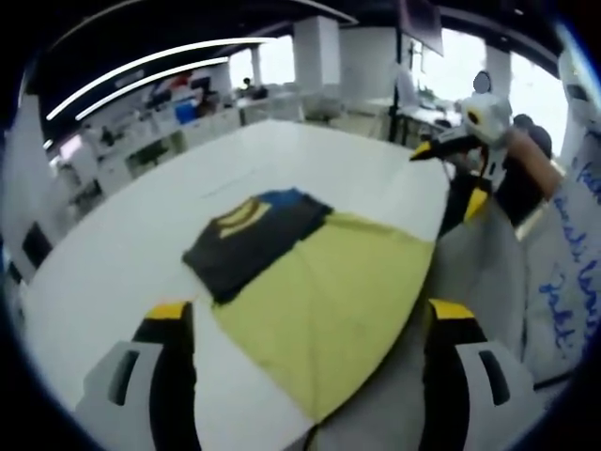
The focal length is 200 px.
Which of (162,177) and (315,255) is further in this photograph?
(162,177)

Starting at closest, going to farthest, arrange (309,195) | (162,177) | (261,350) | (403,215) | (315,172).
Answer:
(261,350) < (403,215) < (309,195) < (315,172) < (162,177)

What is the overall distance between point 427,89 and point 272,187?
3995 millimetres

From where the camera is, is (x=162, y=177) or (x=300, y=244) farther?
(x=162, y=177)

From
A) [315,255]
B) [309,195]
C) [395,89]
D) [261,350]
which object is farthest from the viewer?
[395,89]

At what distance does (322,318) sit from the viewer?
0.266 metres

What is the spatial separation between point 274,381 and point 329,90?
13.271 ft

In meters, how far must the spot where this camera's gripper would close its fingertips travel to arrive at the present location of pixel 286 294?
0.190

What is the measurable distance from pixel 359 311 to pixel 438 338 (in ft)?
0.739

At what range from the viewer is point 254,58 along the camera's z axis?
443.3 cm

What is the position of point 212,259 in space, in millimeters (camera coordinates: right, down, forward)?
(-183, 76, 350)

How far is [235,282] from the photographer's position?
1.009 ft

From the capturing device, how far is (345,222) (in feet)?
1.359

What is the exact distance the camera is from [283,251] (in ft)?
1.194

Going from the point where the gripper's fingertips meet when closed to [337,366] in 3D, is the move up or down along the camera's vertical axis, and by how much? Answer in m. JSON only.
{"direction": "down", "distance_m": 0.142}

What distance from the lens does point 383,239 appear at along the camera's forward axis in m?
0.379

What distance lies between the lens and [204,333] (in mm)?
246

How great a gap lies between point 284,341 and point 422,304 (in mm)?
223

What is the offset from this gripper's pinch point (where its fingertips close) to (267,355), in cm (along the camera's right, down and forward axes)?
(-5.3, 13.4, 9.9)

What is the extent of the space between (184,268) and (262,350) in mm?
236

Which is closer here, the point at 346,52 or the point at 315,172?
the point at 315,172

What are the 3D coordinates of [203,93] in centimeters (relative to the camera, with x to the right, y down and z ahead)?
(-279.9, -339.9, 403.1)

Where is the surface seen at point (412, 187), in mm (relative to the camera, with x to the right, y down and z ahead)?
(308, -96, 523)

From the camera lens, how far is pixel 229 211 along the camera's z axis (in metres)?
0.469

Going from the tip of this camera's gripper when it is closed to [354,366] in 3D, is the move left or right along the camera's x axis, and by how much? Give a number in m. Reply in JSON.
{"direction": "right", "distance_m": 0.064}

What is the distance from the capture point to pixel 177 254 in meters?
0.372

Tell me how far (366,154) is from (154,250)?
0.751 m
